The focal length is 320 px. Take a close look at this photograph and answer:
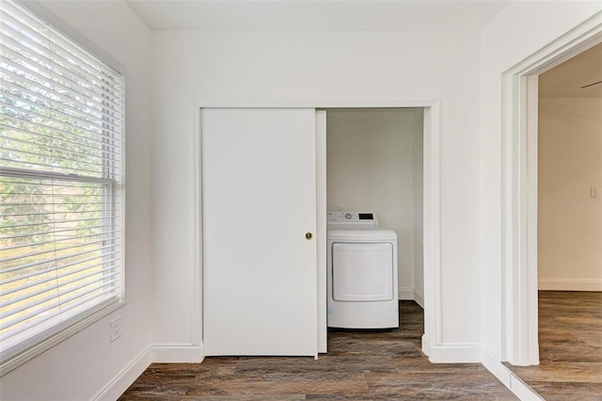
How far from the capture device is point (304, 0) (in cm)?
189

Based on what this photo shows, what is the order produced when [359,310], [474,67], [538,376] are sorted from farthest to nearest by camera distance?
[359,310] > [474,67] > [538,376]

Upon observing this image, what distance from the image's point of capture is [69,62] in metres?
1.50

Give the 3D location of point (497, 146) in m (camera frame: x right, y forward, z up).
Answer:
(1.28, 2.06, 0.35)

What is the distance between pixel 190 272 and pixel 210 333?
1.54 ft

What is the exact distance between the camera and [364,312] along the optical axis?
2695 millimetres

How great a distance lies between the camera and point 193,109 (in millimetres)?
2221

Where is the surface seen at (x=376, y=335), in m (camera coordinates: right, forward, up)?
(0.63, 2.64, -1.13)

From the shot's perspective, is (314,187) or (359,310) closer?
(314,187)

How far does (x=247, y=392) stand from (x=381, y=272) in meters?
1.40

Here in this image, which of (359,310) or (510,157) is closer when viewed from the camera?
(510,157)

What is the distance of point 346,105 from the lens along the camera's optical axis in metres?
2.23

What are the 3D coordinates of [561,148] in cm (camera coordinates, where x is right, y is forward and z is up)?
(306, 371, 61)

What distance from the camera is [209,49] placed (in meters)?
2.22

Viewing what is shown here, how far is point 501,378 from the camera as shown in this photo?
6.52 ft

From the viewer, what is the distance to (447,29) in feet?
7.21

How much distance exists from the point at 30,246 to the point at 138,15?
62.1 inches

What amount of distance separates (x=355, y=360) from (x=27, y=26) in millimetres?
2568

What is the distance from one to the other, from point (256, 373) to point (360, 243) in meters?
1.28

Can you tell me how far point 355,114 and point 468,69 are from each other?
136 cm

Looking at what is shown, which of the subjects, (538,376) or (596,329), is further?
(596,329)

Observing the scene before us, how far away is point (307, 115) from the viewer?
7.39 feet

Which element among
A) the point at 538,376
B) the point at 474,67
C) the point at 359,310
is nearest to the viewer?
the point at 538,376
